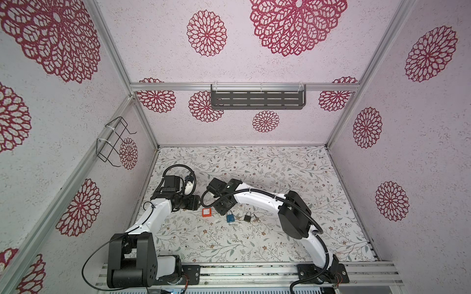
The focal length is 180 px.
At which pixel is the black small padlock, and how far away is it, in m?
(248, 218), 0.915 m
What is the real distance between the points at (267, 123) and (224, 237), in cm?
72.0
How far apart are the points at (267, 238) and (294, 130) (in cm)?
70.6
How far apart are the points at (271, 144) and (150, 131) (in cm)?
80.5
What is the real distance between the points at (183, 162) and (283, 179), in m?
0.622
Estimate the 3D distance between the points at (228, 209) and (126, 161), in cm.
59.3
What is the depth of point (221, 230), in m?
0.882
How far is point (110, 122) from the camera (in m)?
0.808
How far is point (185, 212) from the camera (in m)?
0.940
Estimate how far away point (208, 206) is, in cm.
70.5
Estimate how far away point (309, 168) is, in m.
1.123
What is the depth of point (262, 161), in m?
1.162
